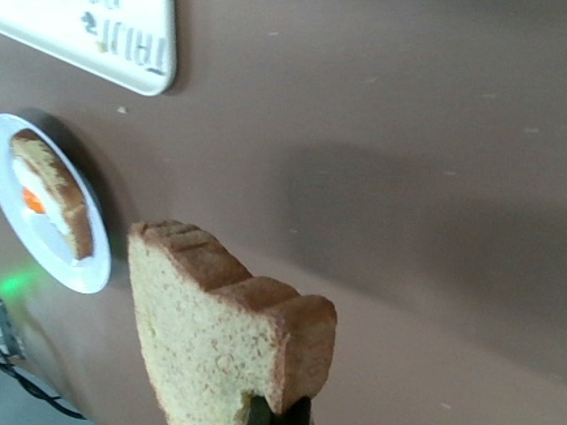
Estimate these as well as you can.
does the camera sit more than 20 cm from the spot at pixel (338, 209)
Yes
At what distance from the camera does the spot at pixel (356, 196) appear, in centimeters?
35.2 cm
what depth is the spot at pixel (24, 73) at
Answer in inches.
21.8 in
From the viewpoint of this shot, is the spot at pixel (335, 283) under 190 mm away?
No
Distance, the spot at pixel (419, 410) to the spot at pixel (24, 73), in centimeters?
51.6 cm
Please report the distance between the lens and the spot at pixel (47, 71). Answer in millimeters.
523 mm
